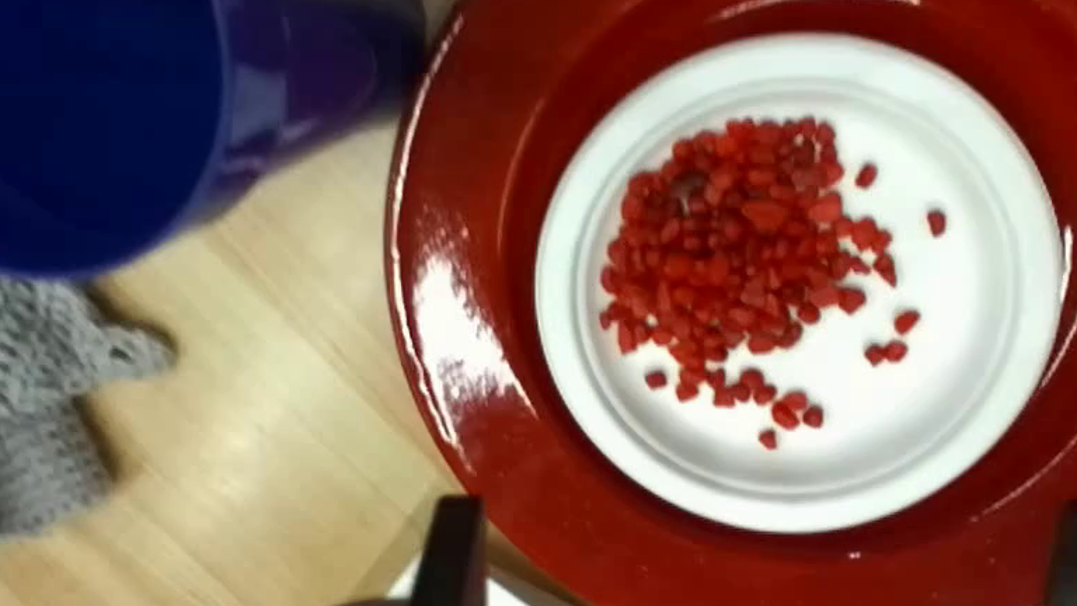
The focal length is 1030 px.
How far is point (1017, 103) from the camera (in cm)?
28.7
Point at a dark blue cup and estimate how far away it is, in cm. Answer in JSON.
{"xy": [72, 68], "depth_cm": 24.1}
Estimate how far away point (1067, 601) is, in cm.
15.4
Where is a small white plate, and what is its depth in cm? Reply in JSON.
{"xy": [920, 411], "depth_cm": 32.0}
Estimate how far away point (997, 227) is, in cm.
29.1
